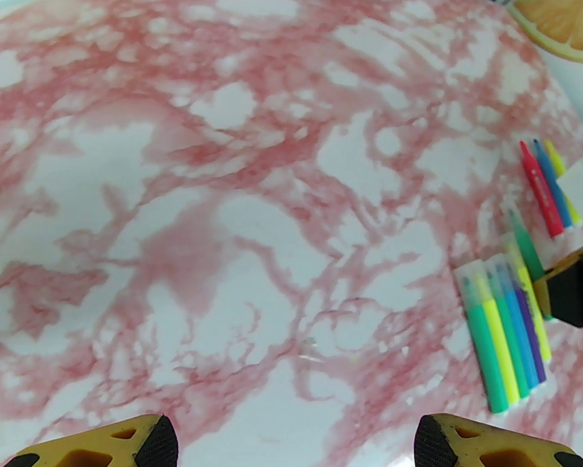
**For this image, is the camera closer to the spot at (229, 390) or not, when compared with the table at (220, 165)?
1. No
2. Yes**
2

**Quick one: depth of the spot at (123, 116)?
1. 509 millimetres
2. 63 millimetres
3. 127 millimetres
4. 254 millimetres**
4

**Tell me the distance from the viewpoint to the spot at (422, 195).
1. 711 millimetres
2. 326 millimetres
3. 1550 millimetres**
2

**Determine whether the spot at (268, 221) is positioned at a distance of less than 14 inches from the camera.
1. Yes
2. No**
1

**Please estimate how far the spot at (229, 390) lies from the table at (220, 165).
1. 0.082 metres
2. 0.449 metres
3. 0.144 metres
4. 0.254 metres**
3

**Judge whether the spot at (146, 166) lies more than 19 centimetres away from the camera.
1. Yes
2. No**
1

